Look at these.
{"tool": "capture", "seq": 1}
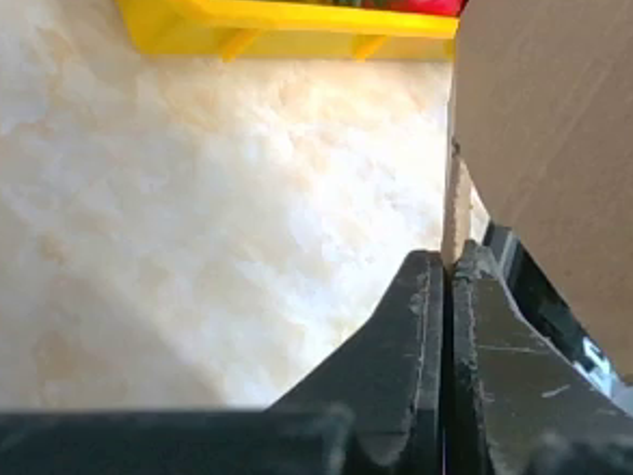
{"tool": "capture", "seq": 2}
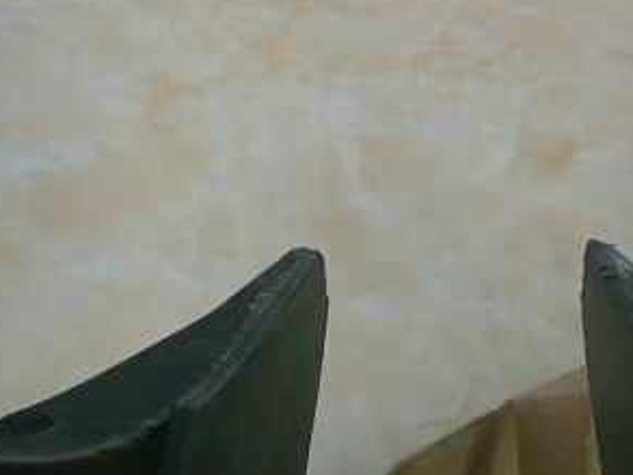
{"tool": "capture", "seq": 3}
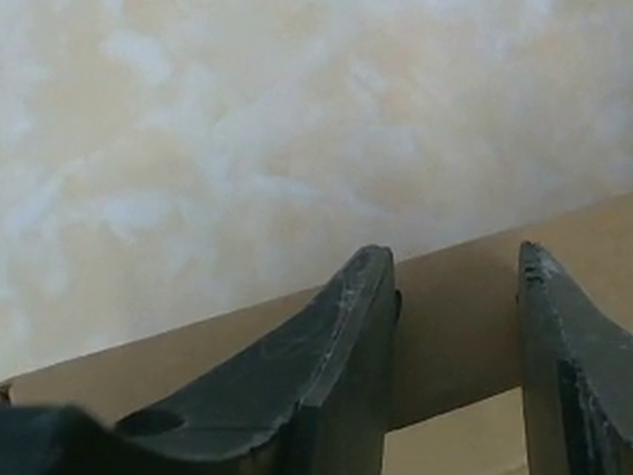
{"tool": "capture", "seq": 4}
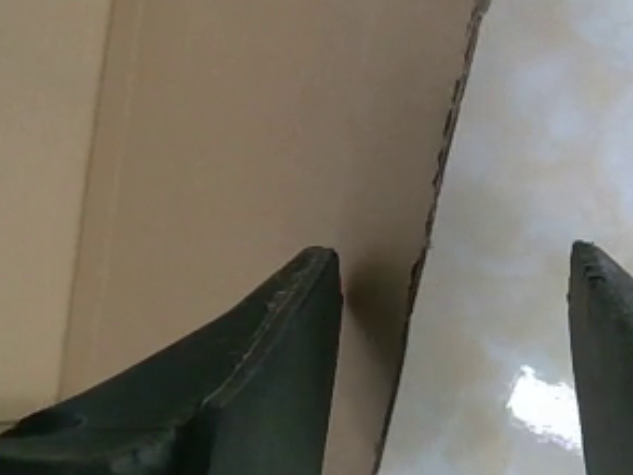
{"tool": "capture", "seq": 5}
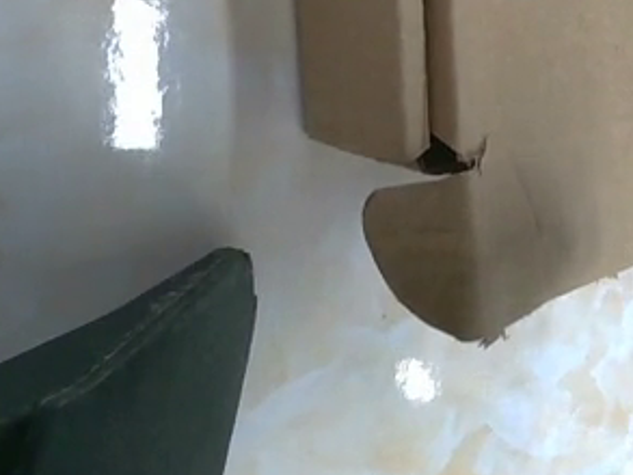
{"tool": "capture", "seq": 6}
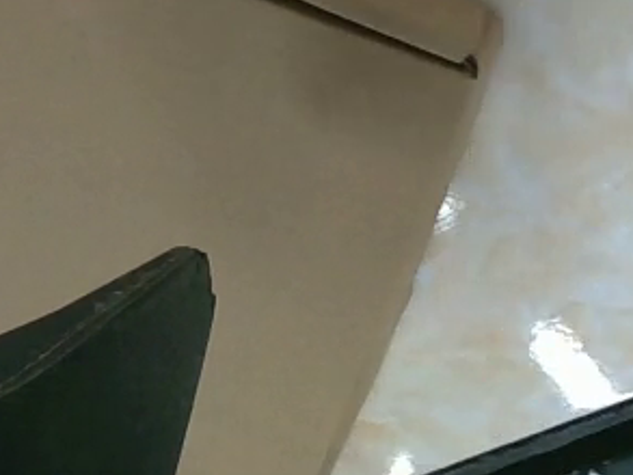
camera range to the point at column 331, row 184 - 186 millimeters
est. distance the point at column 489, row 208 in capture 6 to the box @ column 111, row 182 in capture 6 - 93 millimeters
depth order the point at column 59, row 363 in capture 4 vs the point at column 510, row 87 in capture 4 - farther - the point at column 59, row 363 in capture 4
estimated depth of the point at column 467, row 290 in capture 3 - 153 millimeters
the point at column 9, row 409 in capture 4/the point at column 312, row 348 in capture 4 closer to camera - the point at column 312, row 348 in capture 4
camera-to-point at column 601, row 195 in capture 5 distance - 155 millimeters
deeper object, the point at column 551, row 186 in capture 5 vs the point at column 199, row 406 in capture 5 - the point at column 551, row 186 in capture 5
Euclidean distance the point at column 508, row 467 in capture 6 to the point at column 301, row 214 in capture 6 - 132 millimeters
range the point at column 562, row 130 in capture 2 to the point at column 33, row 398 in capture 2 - 295 millimeters
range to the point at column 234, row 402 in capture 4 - 86 millimeters
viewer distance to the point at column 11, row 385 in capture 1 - 345 millimeters
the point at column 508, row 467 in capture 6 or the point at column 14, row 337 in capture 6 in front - the point at column 14, row 337 in capture 6
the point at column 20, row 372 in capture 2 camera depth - 304 millimeters
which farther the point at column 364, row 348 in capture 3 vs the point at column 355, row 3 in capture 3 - the point at column 355, row 3 in capture 3
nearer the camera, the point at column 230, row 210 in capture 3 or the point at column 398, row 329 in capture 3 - the point at column 398, row 329 in capture 3
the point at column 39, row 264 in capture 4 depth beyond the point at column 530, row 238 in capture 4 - 64 millimeters
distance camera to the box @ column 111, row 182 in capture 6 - 199 millimeters
